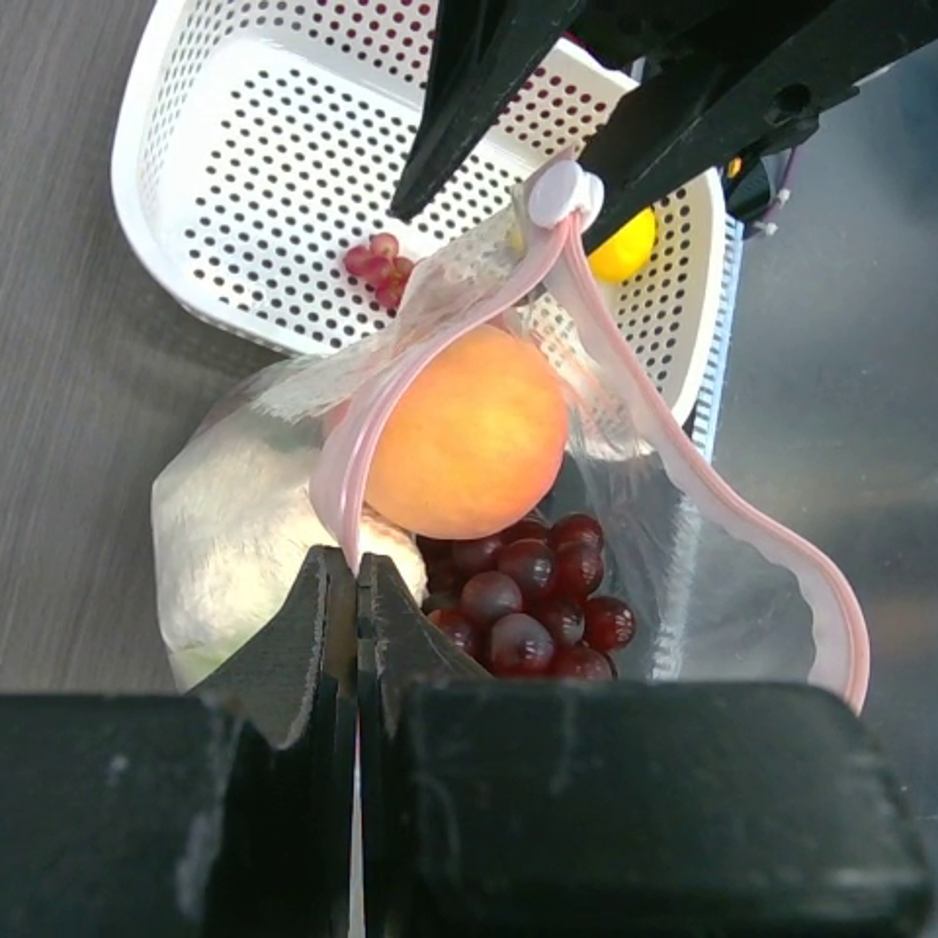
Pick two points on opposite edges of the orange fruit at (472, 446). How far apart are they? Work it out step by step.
Physical span ~ 6.7 cm
Edges: (428, 535), (525, 341)
Span in the image = sqrt((525 - 428)**2 + (535 - 341)**2) = 217 px
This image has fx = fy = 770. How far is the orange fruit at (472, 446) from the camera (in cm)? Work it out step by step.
Distance from the camera = focal length * physical span / span in the image = 770 * 6.7 / 217 = 23.8 cm
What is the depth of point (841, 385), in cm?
62.8
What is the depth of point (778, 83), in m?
0.17
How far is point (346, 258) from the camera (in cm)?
46.8
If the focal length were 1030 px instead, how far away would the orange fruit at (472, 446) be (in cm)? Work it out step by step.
Distance from the camera = focal length * physical span / span in the image = 1030 * 6.7 / 217 = 31.8 cm
